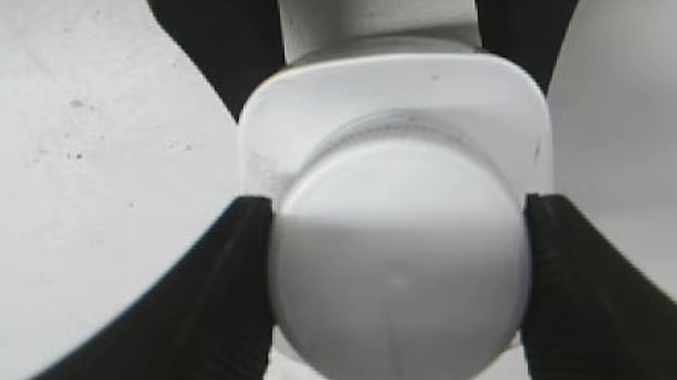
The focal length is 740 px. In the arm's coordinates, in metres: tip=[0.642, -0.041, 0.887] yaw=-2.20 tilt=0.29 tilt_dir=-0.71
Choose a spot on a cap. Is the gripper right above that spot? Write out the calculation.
Cap: pixel (397, 285)
Going straight down, the gripper lands at: (400, 254)
Error right in the image ≈ -0.002 m
Error up in the image ≈ 0.004 m
Image right, in the arm's axes = (cos(yaw), sin(yaw)) = (cos(-2.20), sin(-2.20)) = (-0.589, -0.808)
Image up, in the arm's axes = (-sin(yaw), cos(yaw)) = (0.808, -0.589)
Move = error right × image right + error up × image up = -0.002 × (-0.589, -0.808) + 0.004 × (0.808, -0.589) = (0.004, -0.001) m
Goal = tip + move = (0.642, -0.041) + (0.004, -0.001) = (0.646, -0.042) m
Distance to move = √(0.004² + (-0.001)²) = 0.004 m
Lined up (within 0.02 m)? 0.004 < 0.02, so yes
